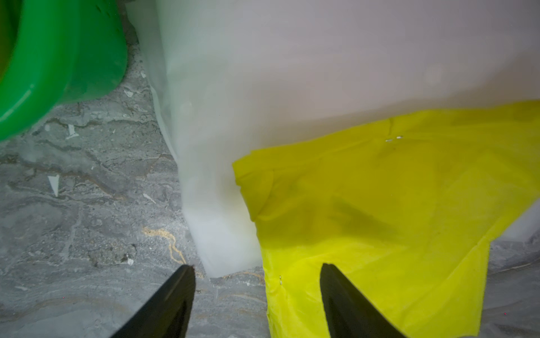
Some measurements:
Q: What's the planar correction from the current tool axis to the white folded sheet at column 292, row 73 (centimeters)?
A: 1.7 cm right, 8.4 cm up
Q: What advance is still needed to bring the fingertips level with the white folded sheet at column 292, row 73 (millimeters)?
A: 62 mm
